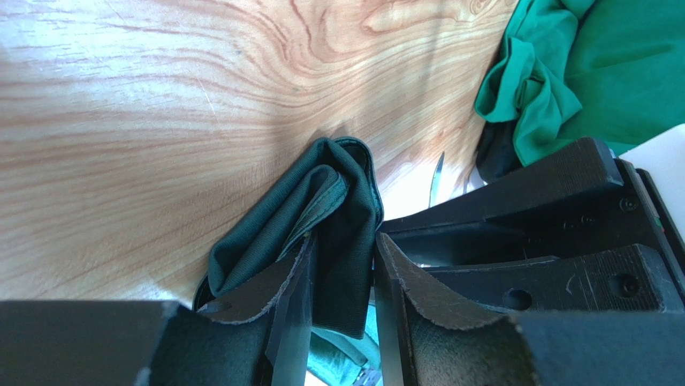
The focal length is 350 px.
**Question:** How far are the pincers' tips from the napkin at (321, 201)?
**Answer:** about 2.5 centimetres

